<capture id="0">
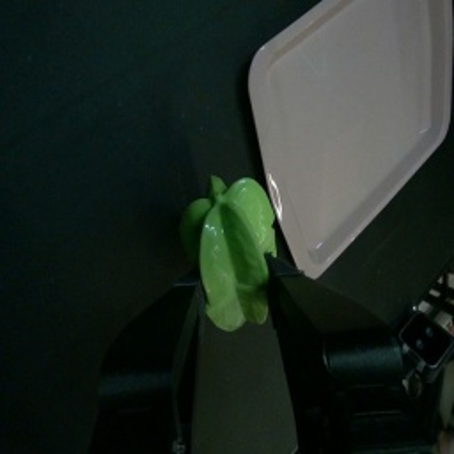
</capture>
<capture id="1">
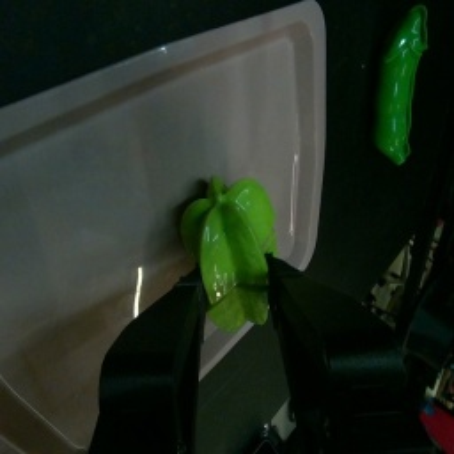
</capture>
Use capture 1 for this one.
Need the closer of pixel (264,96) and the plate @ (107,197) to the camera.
The closer one is the plate @ (107,197).
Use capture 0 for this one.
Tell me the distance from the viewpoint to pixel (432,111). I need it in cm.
It's about 27.5 cm away.
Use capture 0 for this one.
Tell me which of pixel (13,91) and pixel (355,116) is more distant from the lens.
That would be pixel (355,116).
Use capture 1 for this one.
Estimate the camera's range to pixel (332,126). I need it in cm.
Around 20.3 cm.
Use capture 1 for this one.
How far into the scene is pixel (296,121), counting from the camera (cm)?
Pixel (296,121) sits about 17.3 cm away.
